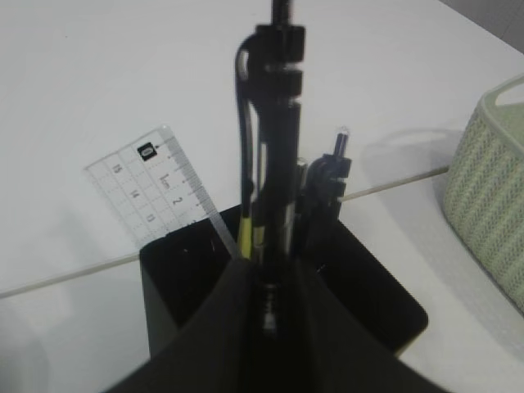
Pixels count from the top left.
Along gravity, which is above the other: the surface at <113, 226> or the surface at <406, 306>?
the surface at <406, 306>
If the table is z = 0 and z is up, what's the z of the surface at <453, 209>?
~1.8 cm
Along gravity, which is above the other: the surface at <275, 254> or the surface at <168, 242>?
the surface at <275, 254>
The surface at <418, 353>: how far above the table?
~0.0 cm
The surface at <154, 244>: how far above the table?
~10.2 cm
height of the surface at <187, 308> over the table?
~10.1 cm
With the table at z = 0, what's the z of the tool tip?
~11.3 cm
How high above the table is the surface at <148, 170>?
~12.5 cm
